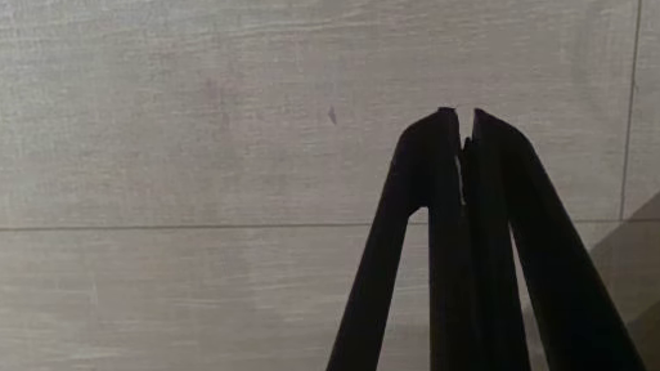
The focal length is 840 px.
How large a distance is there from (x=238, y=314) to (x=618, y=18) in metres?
0.27

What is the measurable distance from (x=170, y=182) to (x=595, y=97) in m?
0.24

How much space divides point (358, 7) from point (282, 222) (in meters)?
0.13

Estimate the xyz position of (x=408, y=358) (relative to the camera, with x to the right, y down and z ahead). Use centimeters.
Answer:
(4.9, 10.4, 50.6)

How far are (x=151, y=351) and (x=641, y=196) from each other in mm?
304

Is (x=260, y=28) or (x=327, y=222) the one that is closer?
(x=260, y=28)

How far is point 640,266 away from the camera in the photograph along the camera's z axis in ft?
1.55

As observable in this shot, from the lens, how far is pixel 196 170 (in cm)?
47.1

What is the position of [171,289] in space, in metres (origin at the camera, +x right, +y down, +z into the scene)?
(-0.091, 0.060, 0.503)

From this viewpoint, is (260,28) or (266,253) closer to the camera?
(260,28)

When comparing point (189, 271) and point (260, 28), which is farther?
point (189, 271)

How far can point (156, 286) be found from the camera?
503mm

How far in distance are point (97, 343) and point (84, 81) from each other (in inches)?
6.54

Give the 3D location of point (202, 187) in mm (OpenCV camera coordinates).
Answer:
(-69, 1, 474)

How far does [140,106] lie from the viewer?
18.03 inches

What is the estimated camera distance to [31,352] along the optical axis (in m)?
0.53

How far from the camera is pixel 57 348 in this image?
52.7 cm

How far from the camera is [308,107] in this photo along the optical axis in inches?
17.73

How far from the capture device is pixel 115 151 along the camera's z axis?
1.541ft

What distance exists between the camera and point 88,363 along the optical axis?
530mm

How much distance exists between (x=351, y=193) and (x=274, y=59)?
86 millimetres
